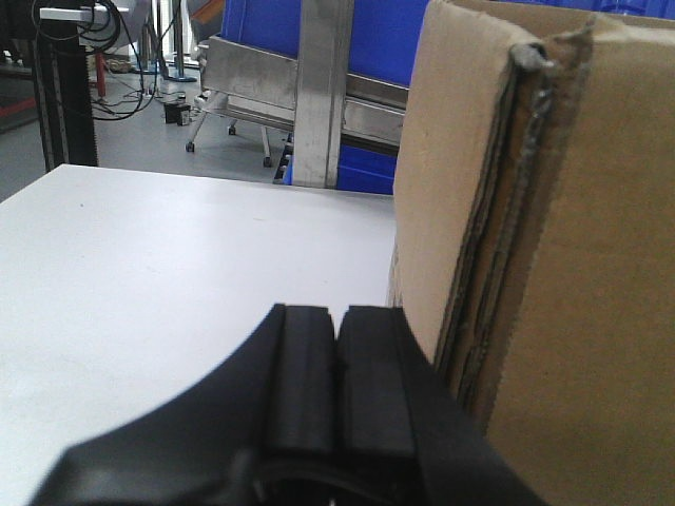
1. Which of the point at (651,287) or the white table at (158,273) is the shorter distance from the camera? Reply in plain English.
The point at (651,287) sits closer.
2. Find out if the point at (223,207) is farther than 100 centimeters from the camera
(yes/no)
no
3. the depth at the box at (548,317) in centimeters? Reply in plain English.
It's 11.3 centimeters away.
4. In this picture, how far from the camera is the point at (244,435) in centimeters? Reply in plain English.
The camera is 6.6 centimeters from the point at (244,435).
